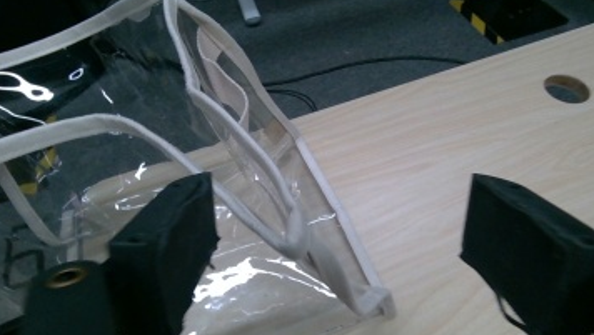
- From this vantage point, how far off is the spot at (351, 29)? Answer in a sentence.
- From where the picture was taken, the spot at (351, 29) is about 62.4 inches away.
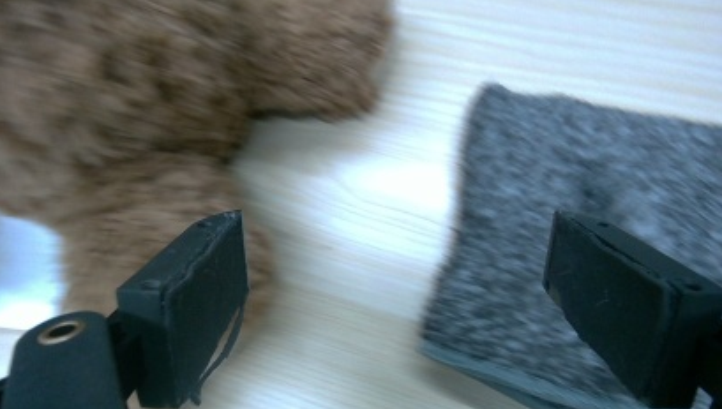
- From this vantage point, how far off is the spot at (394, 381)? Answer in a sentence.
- From where the picture was taken, the spot at (394, 381) is about 6.2 inches away.
